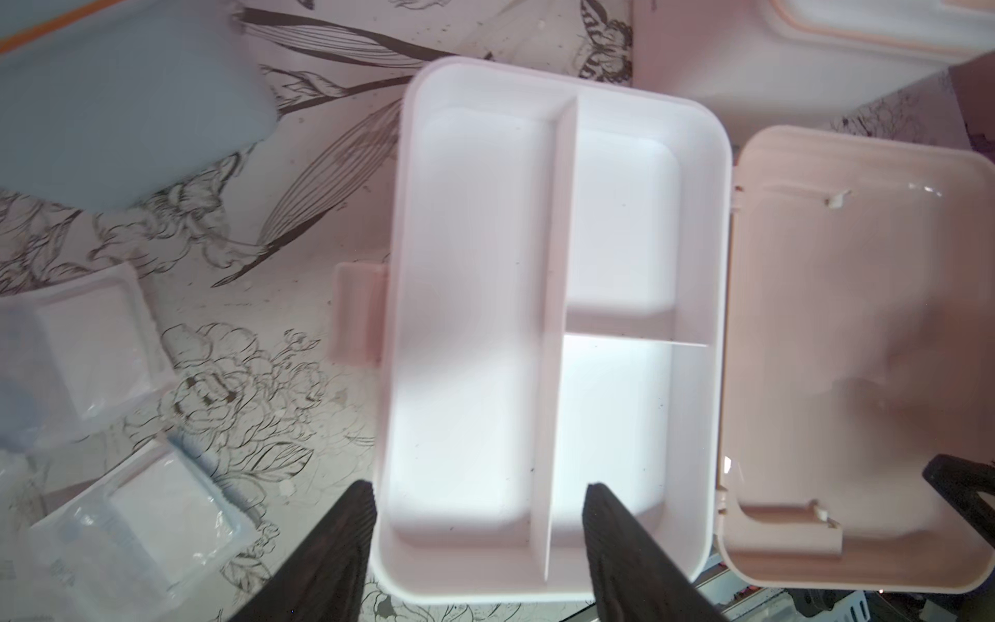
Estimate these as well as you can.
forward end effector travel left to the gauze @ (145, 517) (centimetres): 8.8
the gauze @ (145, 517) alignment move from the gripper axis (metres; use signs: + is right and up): -0.229, -0.140
